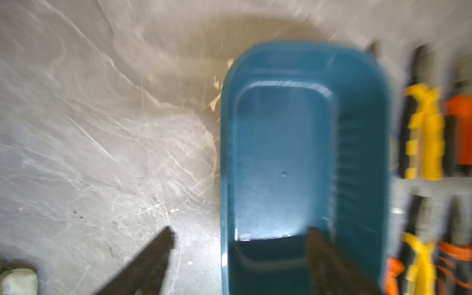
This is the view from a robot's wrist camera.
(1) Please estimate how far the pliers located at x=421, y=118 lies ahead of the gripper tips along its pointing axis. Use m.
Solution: 0.157 m
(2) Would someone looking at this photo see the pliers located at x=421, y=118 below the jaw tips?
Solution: no
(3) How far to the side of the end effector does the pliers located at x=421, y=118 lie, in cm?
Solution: right by 25.8 cm
